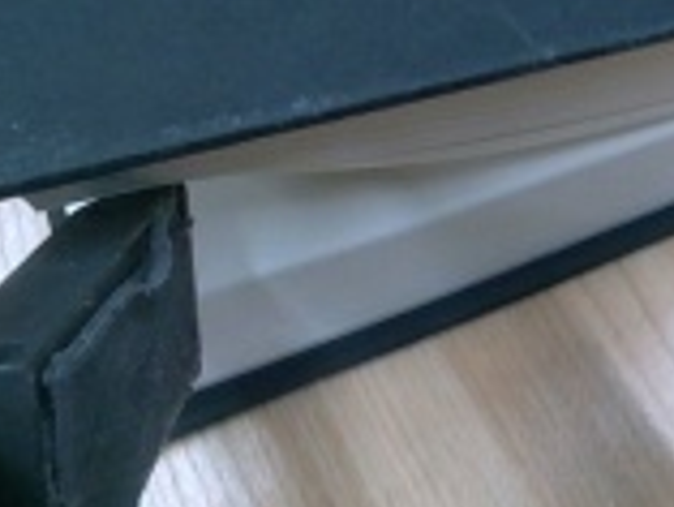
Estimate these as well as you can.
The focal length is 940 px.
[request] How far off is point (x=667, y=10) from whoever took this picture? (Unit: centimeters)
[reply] ~11 centimeters
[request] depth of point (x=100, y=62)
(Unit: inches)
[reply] ~4 inches
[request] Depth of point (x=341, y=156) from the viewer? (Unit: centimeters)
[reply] ~11 centimeters
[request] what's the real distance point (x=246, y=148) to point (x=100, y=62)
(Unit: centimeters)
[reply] ~2 centimeters
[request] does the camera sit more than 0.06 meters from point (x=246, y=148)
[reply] yes
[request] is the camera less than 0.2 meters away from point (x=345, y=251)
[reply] yes
